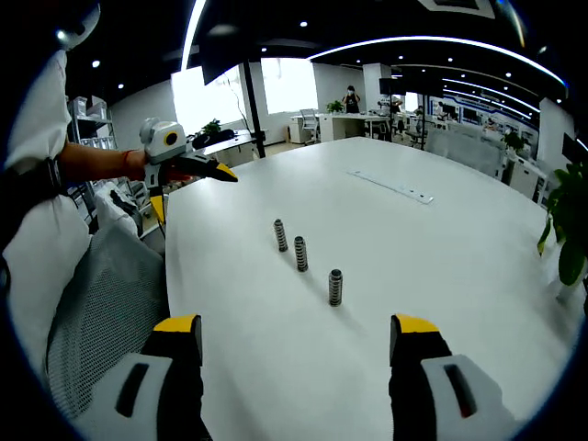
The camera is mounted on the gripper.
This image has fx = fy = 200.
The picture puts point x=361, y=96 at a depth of 5.26 m.
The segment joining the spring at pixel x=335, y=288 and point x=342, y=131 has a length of 4.08 m.
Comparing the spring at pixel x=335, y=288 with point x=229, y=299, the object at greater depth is point x=229, y=299.
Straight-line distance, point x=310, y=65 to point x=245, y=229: 5.92 m.
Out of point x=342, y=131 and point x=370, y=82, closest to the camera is point x=342, y=131.
